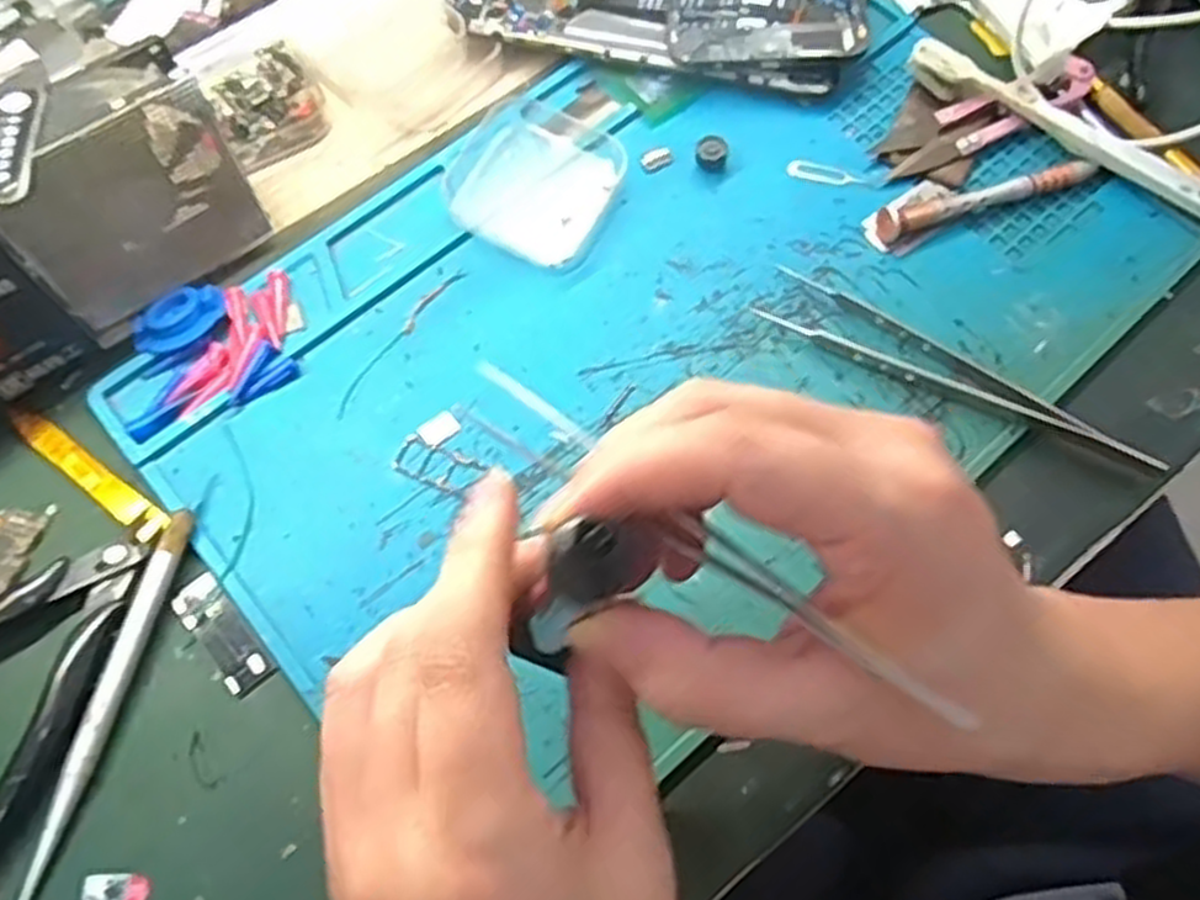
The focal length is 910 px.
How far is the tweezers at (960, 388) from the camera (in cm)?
33.6
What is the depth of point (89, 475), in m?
0.333
